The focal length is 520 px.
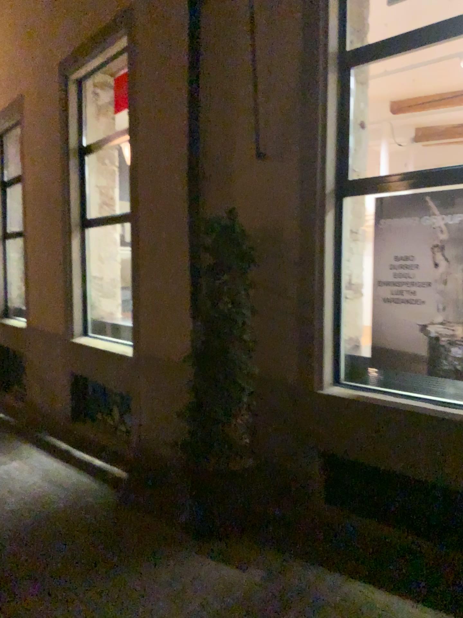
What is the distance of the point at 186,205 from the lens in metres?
4.22

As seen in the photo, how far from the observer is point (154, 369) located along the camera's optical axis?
4.68 m

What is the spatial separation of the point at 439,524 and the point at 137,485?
89.6 inches

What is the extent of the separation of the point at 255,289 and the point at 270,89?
55.3 inches

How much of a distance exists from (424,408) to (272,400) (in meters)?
1.05

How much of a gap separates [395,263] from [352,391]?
34.7 inches

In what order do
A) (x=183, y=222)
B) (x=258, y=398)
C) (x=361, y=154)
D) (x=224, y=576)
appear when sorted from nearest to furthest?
1. (x=224, y=576)
2. (x=258, y=398)
3. (x=361, y=154)
4. (x=183, y=222)

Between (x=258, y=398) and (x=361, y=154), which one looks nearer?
(x=258, y=398)

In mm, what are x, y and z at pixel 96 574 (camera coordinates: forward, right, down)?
(3012, -779, 1581)

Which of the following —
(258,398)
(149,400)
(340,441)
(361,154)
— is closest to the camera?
(340,441)

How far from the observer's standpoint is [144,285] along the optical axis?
4.73m

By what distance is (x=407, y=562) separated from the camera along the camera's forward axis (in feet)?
9.61

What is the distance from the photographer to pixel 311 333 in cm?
354

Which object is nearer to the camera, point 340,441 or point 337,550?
point 337,550

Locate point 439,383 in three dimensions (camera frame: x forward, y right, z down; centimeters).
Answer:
(315, 127, 50)

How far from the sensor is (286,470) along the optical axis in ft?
11.8

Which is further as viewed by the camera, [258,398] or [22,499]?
[22,499]

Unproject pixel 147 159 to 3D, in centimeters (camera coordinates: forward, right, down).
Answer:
(464, -75, -128)

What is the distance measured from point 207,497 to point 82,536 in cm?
89

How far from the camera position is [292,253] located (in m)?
3.60

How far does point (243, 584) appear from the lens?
2.83 meters

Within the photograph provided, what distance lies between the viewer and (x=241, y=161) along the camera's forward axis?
3861 mm

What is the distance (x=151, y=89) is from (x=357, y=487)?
3623mm
